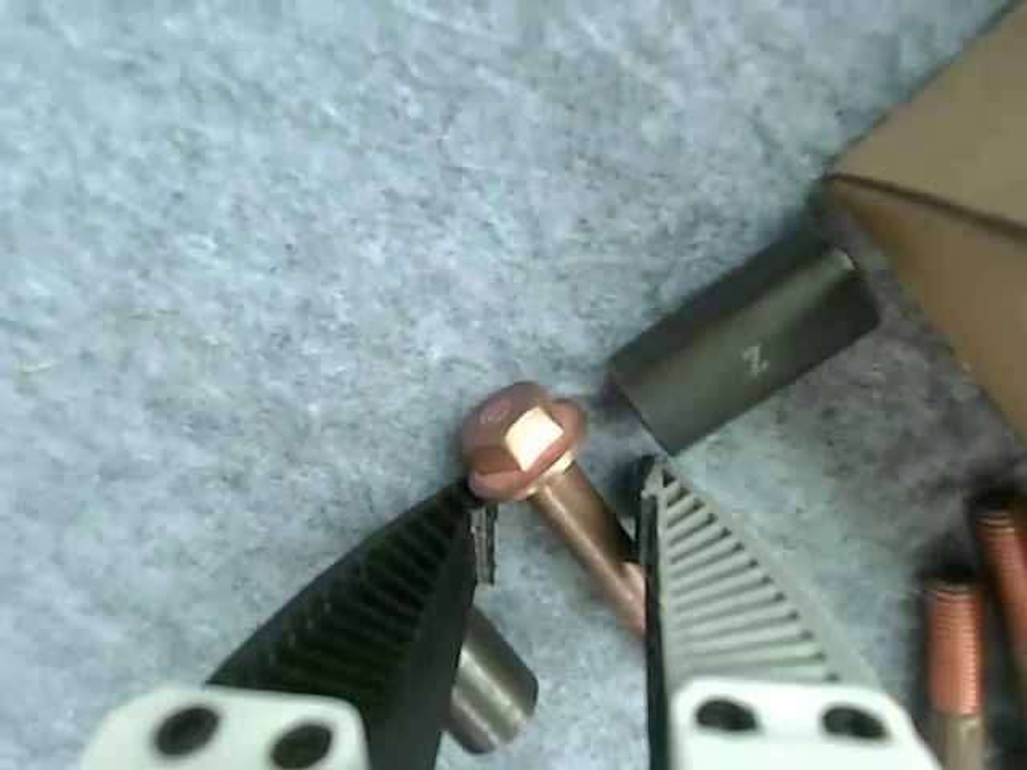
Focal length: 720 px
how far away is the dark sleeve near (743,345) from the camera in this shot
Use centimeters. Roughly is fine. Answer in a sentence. The range from the camera to the dark sleeve near (743,345) is 10 centimeters.
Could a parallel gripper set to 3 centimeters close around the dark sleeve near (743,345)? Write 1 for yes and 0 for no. 1
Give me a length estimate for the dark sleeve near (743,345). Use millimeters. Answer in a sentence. The physical length of the dark sleeve near (743,345) comes to roughly 35 millimeters.
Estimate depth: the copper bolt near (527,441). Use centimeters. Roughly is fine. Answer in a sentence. Relative to the camera, the copper bolt near (527,441) sits at a depth of 10 centimeters.
